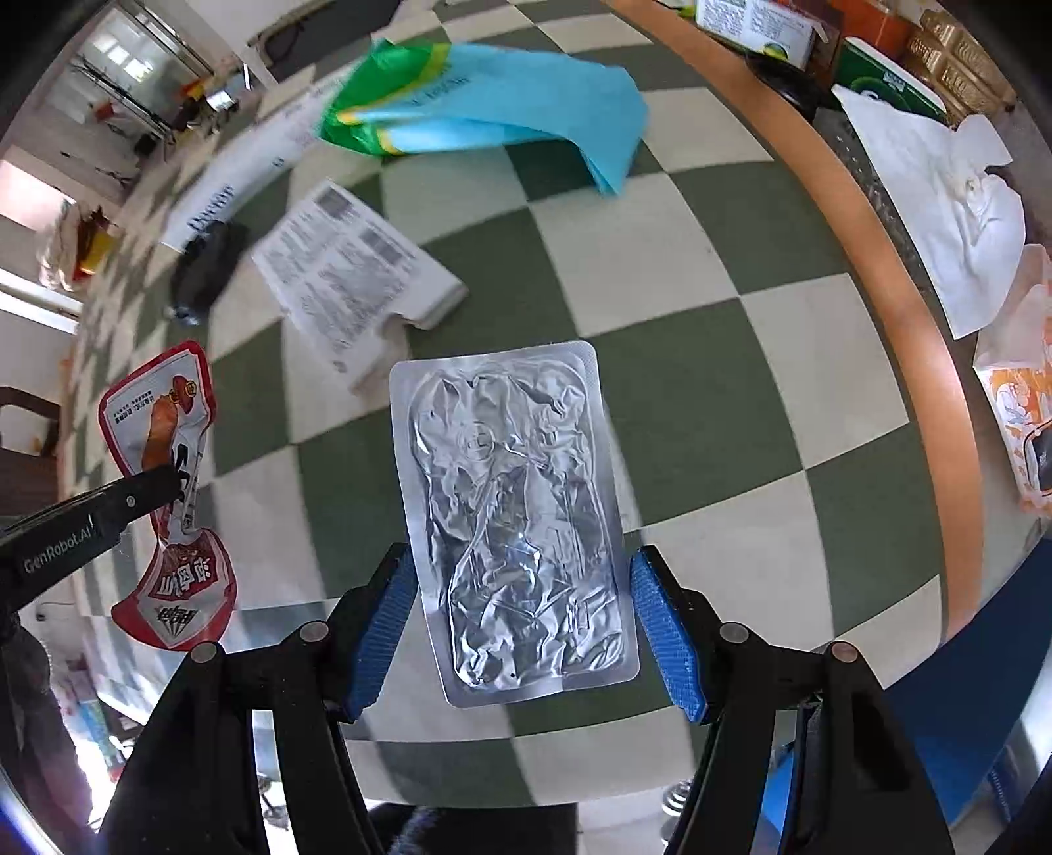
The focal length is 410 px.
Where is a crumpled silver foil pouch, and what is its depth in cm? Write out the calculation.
Position in the image: (517, 520)
Edge pixels: (409, 540), (618, 507)
Apparent size = sqrt((618 - 409)**2 + (540 - 507)**2) = 212 px
Physical size ~ 6.2 cm
Distance = focal length * physical size / apparent size = 410 * 6.2 / 212 = 12.0 cm
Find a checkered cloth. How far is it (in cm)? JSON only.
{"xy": [724, 369], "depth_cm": 14.2}
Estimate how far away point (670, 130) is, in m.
0.159
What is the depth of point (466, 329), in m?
0.164
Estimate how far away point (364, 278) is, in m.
0.170
